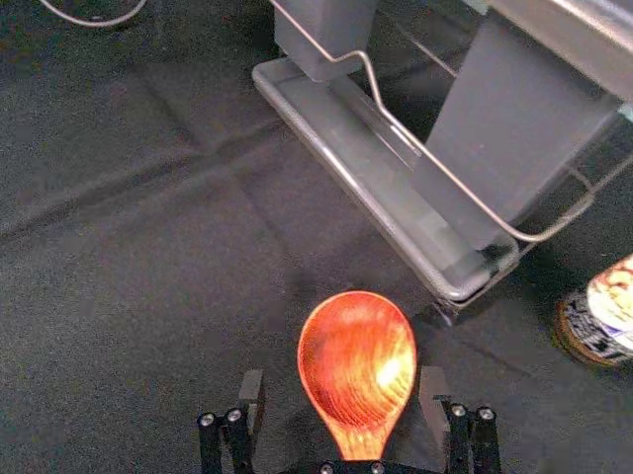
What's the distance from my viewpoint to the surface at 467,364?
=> 222 mm
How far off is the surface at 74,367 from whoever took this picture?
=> 199 mm
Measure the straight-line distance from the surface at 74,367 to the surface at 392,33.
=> 389 mm
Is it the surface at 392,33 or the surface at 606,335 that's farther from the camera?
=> the surface at 392,33
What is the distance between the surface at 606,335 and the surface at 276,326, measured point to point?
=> 172 mm
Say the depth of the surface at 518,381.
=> 220 mm
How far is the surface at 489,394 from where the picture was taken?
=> 215 mm
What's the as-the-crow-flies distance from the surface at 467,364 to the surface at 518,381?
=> 30 mm
